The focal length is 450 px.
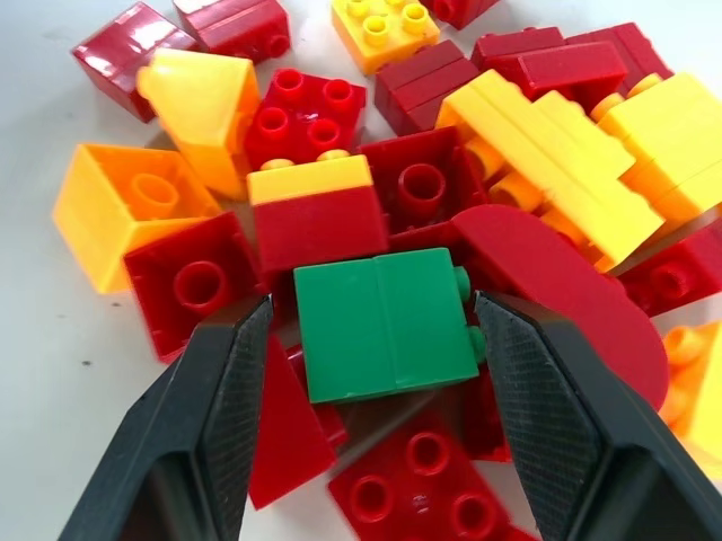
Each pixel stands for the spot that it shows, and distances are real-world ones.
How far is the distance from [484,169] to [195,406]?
9.3 cm

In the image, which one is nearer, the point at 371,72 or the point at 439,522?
the point at 439,522

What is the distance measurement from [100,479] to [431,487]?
68 millimetres

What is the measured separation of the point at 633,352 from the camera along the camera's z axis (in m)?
0.090

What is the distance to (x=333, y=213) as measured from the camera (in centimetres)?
10.6

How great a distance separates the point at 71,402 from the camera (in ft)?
0.370

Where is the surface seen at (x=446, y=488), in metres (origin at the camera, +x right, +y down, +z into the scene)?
(0.020, 0.049, 0.098)

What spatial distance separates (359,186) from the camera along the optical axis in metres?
0.107

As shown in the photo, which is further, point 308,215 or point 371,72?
point 371,72

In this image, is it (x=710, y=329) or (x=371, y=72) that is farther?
(x=371, y=72)

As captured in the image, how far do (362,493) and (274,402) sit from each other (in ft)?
0.096

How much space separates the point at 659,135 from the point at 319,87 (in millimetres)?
95

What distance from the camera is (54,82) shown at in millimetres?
149

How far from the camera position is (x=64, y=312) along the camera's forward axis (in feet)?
0.398

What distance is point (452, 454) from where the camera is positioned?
10.1cm

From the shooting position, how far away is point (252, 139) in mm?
126

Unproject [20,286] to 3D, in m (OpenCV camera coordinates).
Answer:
(-0.094, 0.005, 0.123)

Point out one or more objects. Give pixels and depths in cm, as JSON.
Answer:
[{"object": "green block", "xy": [389, 325], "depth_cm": 9.6}]
